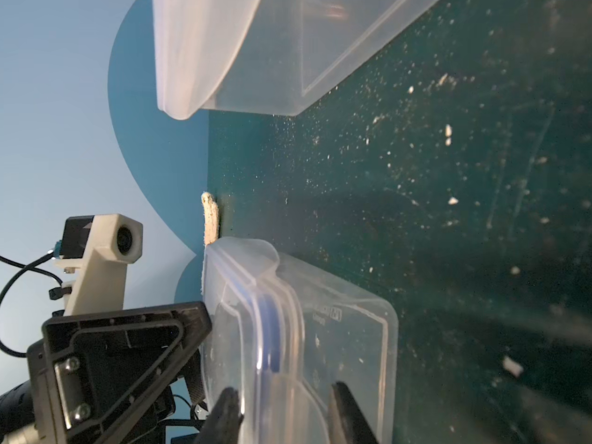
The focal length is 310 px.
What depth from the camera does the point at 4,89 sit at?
535mm

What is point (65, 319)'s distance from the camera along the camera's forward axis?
0.466 ft

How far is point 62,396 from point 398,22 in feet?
0.665

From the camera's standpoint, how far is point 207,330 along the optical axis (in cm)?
15.2

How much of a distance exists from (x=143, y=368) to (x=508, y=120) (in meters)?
0.177

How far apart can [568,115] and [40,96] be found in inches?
29.28

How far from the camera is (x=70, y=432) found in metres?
0.131

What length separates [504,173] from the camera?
8.6 centimetres

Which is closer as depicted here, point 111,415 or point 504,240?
point 504,240

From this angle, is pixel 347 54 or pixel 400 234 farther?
pixel 347 54

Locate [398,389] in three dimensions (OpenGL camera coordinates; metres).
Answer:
(0.037, -0.057, -0.116)

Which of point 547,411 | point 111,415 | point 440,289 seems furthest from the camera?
point 111,415

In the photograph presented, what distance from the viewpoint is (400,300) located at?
11.8cm

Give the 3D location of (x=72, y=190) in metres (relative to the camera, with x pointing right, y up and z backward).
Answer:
(-0.427, 0.056, -0.574)

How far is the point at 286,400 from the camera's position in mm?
101

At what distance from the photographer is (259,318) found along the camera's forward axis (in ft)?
0.346

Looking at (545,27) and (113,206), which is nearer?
(545,27)

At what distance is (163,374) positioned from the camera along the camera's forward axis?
5.83 inches

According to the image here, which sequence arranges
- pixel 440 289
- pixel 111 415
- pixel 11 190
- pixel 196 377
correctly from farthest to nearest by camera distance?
pixel 11 190 → pixel 196 377 → pixel 111 415 → pixel 440 289

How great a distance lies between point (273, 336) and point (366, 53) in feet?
0.389

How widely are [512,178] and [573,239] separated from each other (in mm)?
19

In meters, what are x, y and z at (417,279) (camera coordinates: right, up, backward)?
(0.041, -0.018, -0.111)

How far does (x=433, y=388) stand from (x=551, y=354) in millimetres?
38
